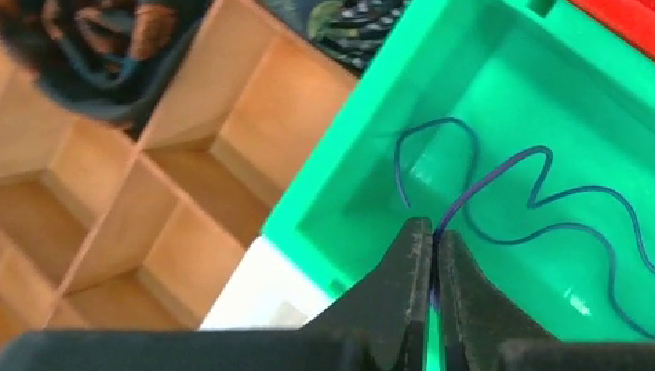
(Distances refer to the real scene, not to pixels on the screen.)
Based on this photo, what's the distance between point <628, 221> and point <304, 116>?
Answer:
15.4 cm
Between point <146, 80> and point <257, 104>, how far is it?
Answer:
5.7 cm
what is distance of point <652, 167> to the camera
Answer:
21.7 cm
Estimate how far from the lens point <146, 80> is.
Answer:
26.0 cm
Taking 20 cm as the threshold, is point <83, 237> beyond it from the camera?
Answer:
yes
Distance from point <563, 116> to point <652, 167>?
Answer:
4.1 cm
Is point <257, 104> in excess of 20 cm from the lens?
Answer:
yes
So how far away from us is point <563, 116> in this picture?
Answer:
23.3 cm
